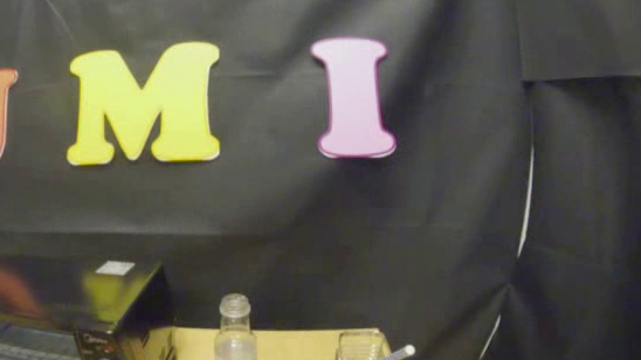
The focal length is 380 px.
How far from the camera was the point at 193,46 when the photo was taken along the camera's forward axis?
73.2cm

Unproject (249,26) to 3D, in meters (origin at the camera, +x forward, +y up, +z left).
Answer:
(0.744, 0.381, 0.134)

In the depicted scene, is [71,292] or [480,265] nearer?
[71,292]

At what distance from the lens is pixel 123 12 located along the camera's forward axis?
0.70 metres

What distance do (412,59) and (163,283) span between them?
718 mm

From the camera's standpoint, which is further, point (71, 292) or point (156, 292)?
point (156, 292)

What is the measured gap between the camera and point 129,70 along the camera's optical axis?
70.8 centimetres

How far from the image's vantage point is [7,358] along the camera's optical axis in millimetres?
387

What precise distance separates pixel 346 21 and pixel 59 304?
31.97 inches

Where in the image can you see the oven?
(53, 330)

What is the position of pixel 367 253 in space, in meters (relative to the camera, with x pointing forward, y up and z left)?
(0.813, -0.179, -0.108)

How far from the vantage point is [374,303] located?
0.82 m

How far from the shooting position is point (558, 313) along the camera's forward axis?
64.9 centimetres

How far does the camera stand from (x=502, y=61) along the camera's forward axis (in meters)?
0.80

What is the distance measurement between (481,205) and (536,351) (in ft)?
1.34

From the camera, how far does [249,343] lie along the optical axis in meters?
0.46

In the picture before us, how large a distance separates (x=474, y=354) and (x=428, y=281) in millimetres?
313

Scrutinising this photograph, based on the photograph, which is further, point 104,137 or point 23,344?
point 104,137
